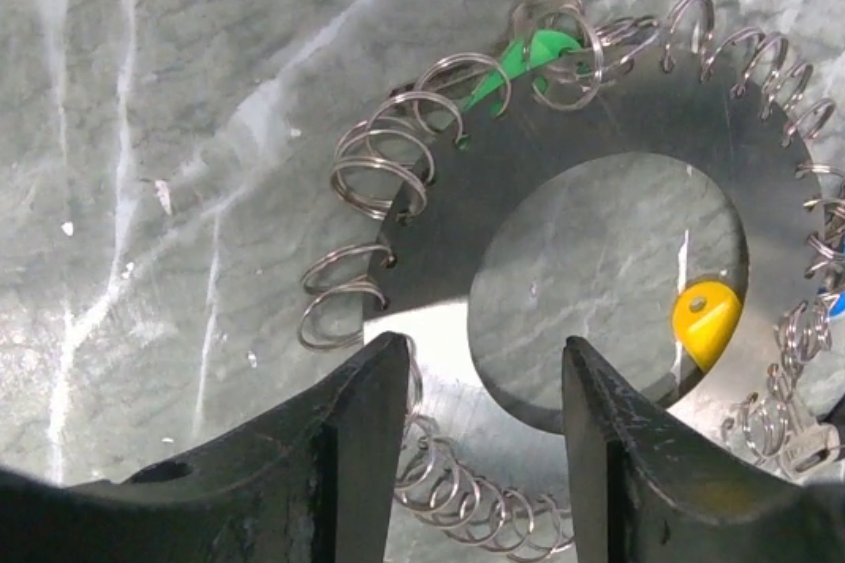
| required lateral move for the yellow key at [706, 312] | right |
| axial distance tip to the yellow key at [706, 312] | 4.3 centimeters |
